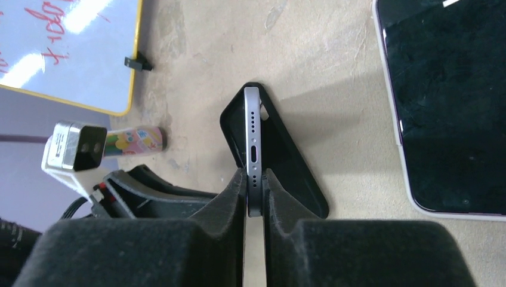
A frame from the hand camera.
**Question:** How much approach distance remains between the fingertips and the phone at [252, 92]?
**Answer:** About 22 millimetres.

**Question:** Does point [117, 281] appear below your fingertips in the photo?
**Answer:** Yes.

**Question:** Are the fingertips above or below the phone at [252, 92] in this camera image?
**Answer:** Below.

